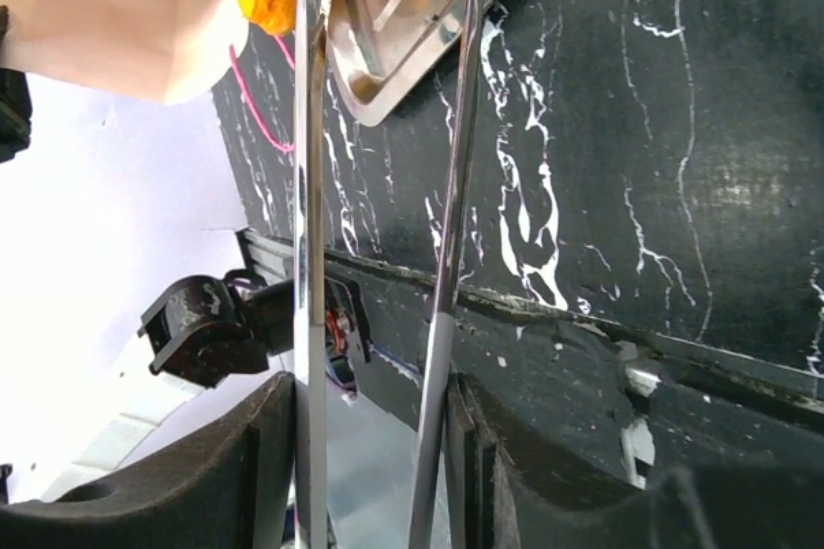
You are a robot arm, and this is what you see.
Input: Compared with panning left, does panning the camera right carry less or more chance of the paper bag located at [129, 38] blocking the middle of the view?
(A) less
(B) more
Output: A
Input: Should a person facing the camera turn left to look at the paper bag located at [129, 38]?
(A) no
(B) yes
Output: A
